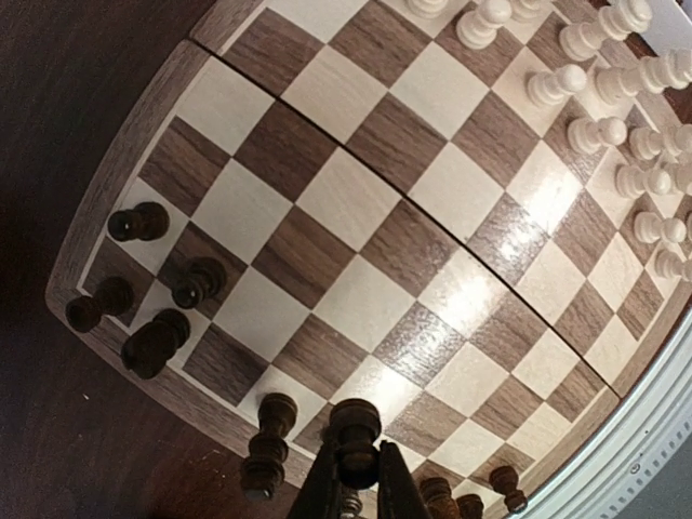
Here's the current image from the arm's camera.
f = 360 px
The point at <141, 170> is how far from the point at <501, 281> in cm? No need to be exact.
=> about 16 centimeters
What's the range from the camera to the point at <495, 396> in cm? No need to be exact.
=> about 16 centimeters
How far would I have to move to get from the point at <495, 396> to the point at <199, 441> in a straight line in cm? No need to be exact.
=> about 16 centimeters
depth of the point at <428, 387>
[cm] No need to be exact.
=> about 15 centimeters
